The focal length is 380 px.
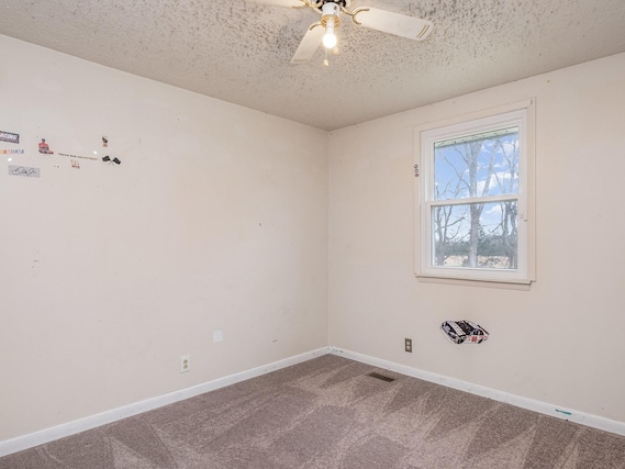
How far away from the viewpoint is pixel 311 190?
13.0 ft

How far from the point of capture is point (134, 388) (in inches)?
107

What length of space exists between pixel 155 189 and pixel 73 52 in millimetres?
987

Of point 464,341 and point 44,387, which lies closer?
point 44,387

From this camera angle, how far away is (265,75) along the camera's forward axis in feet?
8.93

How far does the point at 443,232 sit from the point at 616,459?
1849 millimetres

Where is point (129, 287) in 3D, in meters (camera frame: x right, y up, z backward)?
(-1.31, -0.38, -2.70)

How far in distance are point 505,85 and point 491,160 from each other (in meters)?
0.58

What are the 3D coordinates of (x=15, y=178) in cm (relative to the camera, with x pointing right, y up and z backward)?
(-178, 34, -228)

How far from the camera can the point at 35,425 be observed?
2.31 meters

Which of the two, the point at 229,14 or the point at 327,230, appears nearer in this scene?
the point at 229,14

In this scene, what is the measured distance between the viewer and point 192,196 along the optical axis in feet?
9.98

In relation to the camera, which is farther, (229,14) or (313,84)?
(313,84)

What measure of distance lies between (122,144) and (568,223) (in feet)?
10.4

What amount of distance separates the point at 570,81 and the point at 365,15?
1.77 metres

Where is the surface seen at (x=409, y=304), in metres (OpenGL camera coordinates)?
(0.89, -0.65, -3.44)

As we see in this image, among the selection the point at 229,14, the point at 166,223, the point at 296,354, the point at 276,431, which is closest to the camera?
the point at 229,14

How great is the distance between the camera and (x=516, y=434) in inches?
93.3

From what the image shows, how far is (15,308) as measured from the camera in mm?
2267

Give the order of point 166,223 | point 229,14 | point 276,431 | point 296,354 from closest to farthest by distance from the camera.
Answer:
point 229,14 → point 276,431 → point 166,223 → point 296,354

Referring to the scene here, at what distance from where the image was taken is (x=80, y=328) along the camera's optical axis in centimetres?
249

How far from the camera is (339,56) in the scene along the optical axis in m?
2.44

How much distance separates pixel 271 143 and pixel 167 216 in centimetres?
126
